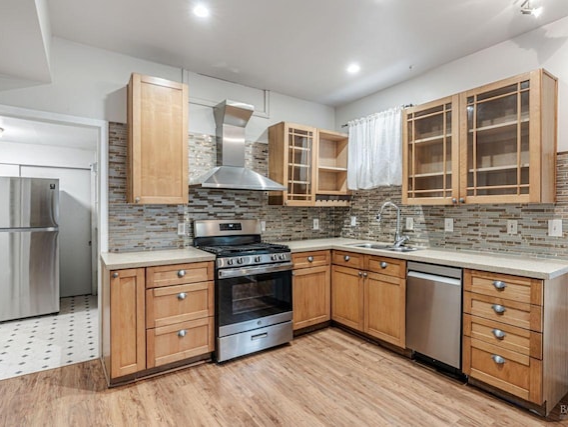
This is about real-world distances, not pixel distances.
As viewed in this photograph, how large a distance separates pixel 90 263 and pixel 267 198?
324cm

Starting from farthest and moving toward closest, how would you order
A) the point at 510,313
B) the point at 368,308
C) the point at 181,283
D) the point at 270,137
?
the point at 270,137 → the point at 368,308 → the point at 181,283 → the point at 510,313

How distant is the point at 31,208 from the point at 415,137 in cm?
441

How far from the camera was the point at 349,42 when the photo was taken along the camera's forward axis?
105 inches

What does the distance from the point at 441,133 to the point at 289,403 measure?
245 cm

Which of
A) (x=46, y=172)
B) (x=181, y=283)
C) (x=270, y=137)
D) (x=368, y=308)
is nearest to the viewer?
(x=181, y=283)

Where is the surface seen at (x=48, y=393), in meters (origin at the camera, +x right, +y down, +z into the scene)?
(-1.63, 1.24, 2.28)

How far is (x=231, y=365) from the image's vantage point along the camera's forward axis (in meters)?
2.70

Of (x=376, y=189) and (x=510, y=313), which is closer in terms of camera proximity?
(x=510, y=313)

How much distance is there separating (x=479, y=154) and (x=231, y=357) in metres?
2.58

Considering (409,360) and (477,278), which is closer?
(477,278)

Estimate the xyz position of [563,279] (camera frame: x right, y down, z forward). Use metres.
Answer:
(1.86, 0.44, 2.23)

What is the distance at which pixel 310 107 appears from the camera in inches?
163

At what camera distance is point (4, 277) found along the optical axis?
3.86 metres

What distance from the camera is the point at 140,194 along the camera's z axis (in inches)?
105

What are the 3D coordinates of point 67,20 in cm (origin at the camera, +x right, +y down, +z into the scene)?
(-153, -136, 234)

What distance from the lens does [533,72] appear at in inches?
89.7

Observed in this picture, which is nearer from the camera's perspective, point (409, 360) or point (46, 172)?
point (409, 360)

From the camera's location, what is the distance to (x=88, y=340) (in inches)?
128

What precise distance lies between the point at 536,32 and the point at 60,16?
344cm

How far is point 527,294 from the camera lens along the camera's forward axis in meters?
2.07

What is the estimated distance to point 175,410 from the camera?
210cm

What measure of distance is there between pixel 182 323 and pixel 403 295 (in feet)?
5.95
